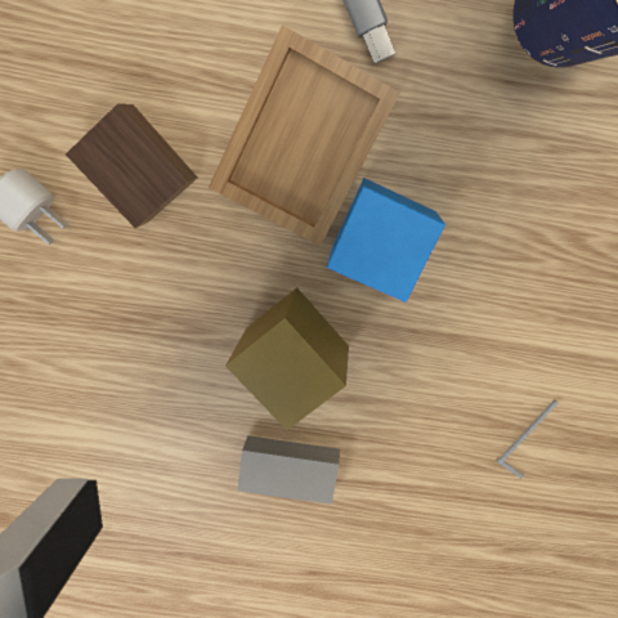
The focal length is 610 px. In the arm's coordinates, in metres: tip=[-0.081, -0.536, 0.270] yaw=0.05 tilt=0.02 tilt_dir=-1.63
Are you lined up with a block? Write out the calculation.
Block: pixel (385, 240)
Spot straight below the gripper: (367, 262)
Gap right in the image ≈ 0.009 m
Gap up in the image ≈ 0.012 m
Image right, in the arm's axes = (cos(yaw), sin(yaw)) = (cos(0.05), sin(0.05)) = (0.999, 0.050)
Image up, in the arm's axes = (-sin(yaw), cos(yaw)) = (-0.050, 0.999)
Move = gap right * image right + gap up * image up = 0.009 * (0.999, 0.050) + 0.012 * (-0.050, 0.999) = (0.008, 0.012) m
Goal = tip + move = (-0.081, -0.536) + (0.008, 0.012) = (-0.073, -0.524) m
Length of the move = sqrt(0.008^2 + 0.012^2) = 0.014 m
Lined up (within 0.02 m)? 0.014 < 0.02, so yes
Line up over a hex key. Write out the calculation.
Hex key: pixel (522, 438)
Spot straight below the gripper: (367, 262)
Gap right in the image ≈ 0.099 m
Gap up in the image ≈ -0.123 m
Image right, in the arm's axes = (cos(yaw), sin(yaw)) = (cos(0.05), sin(0.05)) = (0.999, 0.050)
Image up, in the arm's axes = (-sin(yaw), cos(yaw)) = (-0.050, 0.999)
Move = gap right * image right + gap up * image up = 0.099 * (0.999, 0.050) + (-0.123) * (-0.050, 0.999) = (0.105, -0.118) m
Goal = tip + move = (-0.081, -0.536) + (0.105, -0.118) = (0.024, -0.654) m
Length of the move = sqrt(0.105^2 + (-0.118)^2) = 0.158 m
Lined up to begin with (within 0.02 m)? 0.158 >= 0.02, so no
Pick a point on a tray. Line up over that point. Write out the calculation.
Tray: pixel (303, 137)
Spot straight below the gripper: (367, 262)
Gap right in the image ≈ -0.036 m
Gap up in the image ≈ 0.059 m
Image right, in the arm's axes = (cos(yaw), sin(yaw)) = (cos(0.05), sin(0.05)) = (0.999, 0.050)
Image up, in the arm's axes = (-sin(yaw), cos(yaw)) = (-0.050, 0.999)
Move = gap right * image right + gap up * image up = -0.036 * (0.999, 0.050) + 0.059 * (-0.050, 0.999) = (-0.039, 0.057) m
Goal = tip + move = (-0.081, -0.536) + (-0.039, 0.057) = (-0.120, -0.479) m
Length of the move = sqrt((-0.039)^2 + 0.057^2) = 0.069 m
Lined up to begin with (within 0.02 m)? 0.069 >= 0.02, so no
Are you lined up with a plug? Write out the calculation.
Plug: pixel (371, 27)
Spot straight below the gripper: (367, 262)
Gap right in the image ≈ 0.001 m
Gap up in the image ≈ 0.112 m
Image right, in the arm's axes = (cos(yaw), sin(yaw)) = (cos(0.05), sin(0.05)) = (0.999, 0.050)
Image up, in the arm's axes = (-sin(yaw), cos(yaw)) = (-0.050, 0.999)
Move = gap right * image right + gap up * image up = 0.001 * (0.999, 0.050) + 0.112 * (-0.050, 0.999) = (-0.005, 0.112) m
Goal = tip + move = (-0.081, -0.536) + (-0.005, 0.112) = (-0.086, -0.424) m
Length of the move = sqrt((-0.005)^2 + 0.112^2) = 0.112 m
Lined up (within 0.02 m)? 0.112 >= 0.02, so no
